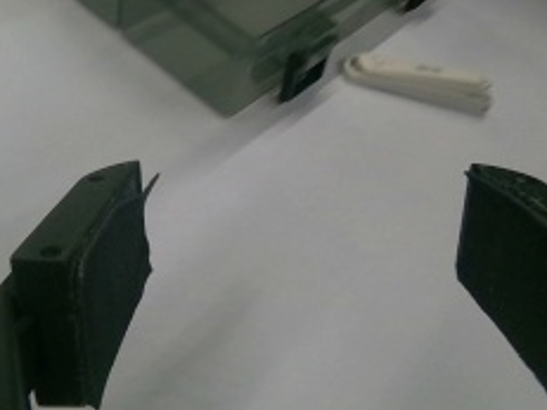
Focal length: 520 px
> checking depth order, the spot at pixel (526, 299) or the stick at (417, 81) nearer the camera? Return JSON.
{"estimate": "spot at pixel (526, 299)"}
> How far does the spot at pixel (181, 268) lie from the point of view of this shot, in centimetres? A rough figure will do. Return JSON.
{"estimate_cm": 17}
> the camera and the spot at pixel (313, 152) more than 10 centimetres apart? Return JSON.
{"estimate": true}
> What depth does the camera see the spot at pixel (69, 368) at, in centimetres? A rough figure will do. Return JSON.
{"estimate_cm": 7}
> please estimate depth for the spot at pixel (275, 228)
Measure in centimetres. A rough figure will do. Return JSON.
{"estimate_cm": 18}
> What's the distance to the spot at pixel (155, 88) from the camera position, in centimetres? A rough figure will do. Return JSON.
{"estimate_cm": 21}
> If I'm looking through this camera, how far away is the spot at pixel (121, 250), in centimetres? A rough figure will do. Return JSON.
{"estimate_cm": 9}
